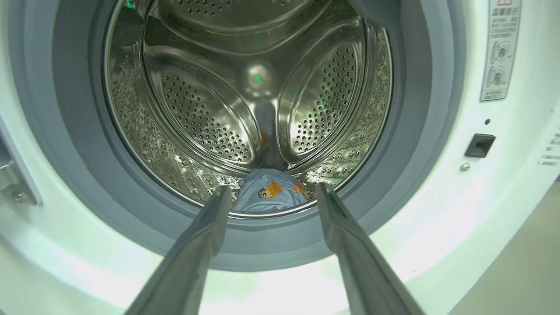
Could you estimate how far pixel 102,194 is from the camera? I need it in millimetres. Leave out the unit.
176

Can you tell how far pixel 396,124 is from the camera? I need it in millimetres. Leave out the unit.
197

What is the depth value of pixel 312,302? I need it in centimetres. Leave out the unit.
26.3

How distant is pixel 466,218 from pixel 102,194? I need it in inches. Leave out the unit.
13.4

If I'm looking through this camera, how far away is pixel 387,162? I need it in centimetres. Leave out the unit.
20.7

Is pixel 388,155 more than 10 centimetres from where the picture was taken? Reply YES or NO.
YES

